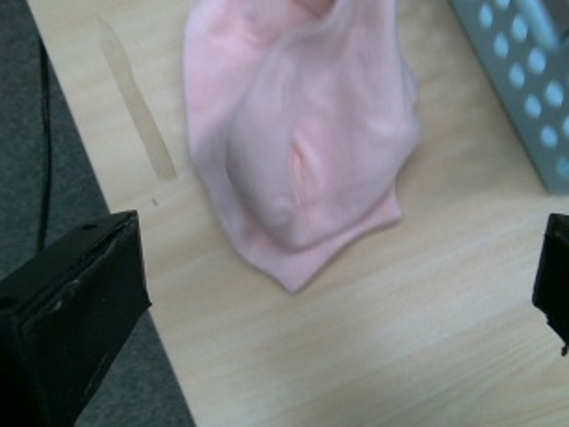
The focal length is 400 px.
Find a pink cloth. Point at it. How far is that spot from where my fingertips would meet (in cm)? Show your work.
Where the fingertips would meet: pixel (336, 231), depth ≈ 11.4 cm
Pink cloth: pixel (308, 132), depth ≈ 19.7 cm
Forward = object depth - fingertip depth = 19.7 - 11.4 = 8.3 cm
Right of the fingertips ≈ -0.6 cm
Down from the fingertips ≈ -4.2 cm
Total distance = sqrt(forward^2 + right^2 + down^2) = sqrt(8.3^2 + (-0.6)^2 + (-4.2)^2) = 9.3 cm
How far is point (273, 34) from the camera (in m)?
0.201
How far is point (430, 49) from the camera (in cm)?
20.0
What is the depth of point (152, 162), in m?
0.195
